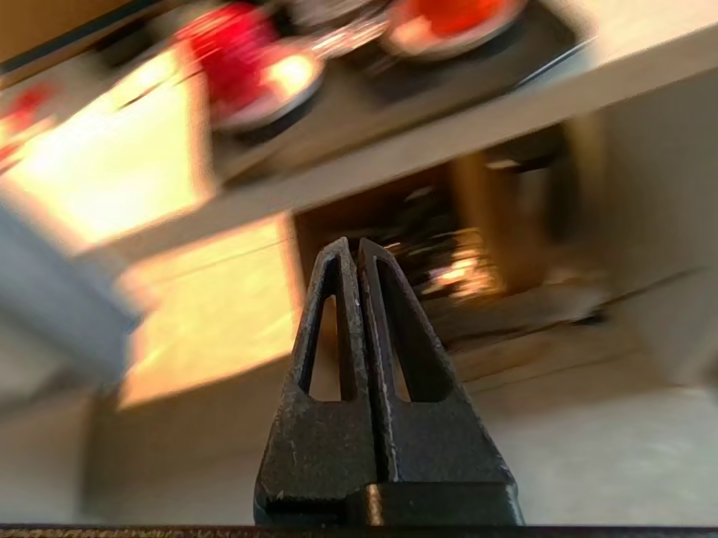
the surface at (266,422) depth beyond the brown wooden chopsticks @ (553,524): Brown wooden chopsticks not visible.
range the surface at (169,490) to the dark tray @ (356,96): 108.3cm.
